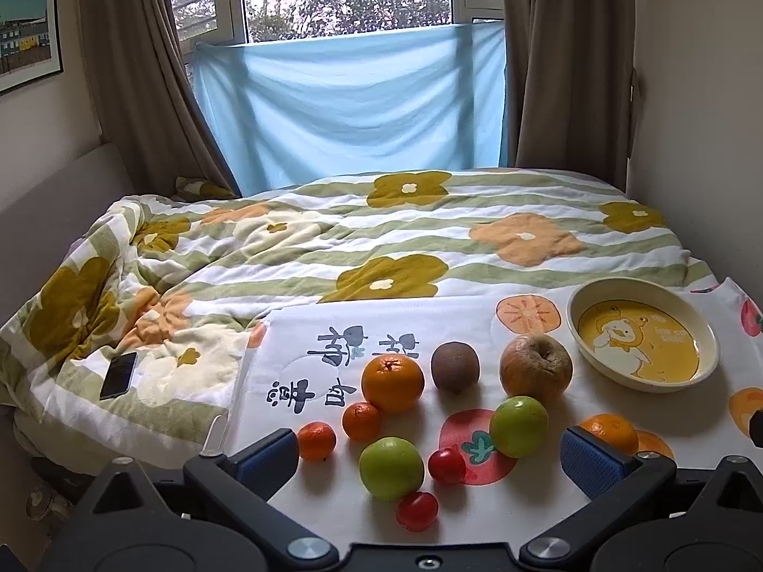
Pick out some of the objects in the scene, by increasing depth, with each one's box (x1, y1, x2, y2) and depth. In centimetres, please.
1. red cherry tomato: [396, 491, 438, 532], 29.4 cm
2. green fruit: [359, 437, 425, 501], 30.1 cm
3. orange fruit: [579, 413, 639, 455], 31.1 cm
4. red cherry tomato: [428, 448, 467, 485], 32.3 cm
5. green fruit: [489, 396, 548, 458], 32.8 cm
6. orange fruit: [296, 422, 337, 460], 34.0 cm
7. orange fruit: [637, 429, 675, 460], 34.7 cm
8. red yellow apple: [500, 334, 573, 401], 35.2 cm
9. orange fruit: [342, 401, 382, 442], 35.6 cm
10. orange fruit: [361, 354, 425, 413], 37.0 cm
11. brown kiwi: [431, 342, 480, 394], 39.5 cm
12. yellow white round tray: [566, 277, 719, 393], 45.2 cm
13. black smartphone: [100, 351, 137, 400], 67.0 cm
14. floral striped duvet: [0, 169, 713, 472], 77.9 cm
15. light blue cloth: [193, 22, 506, 196], 141.2 cm

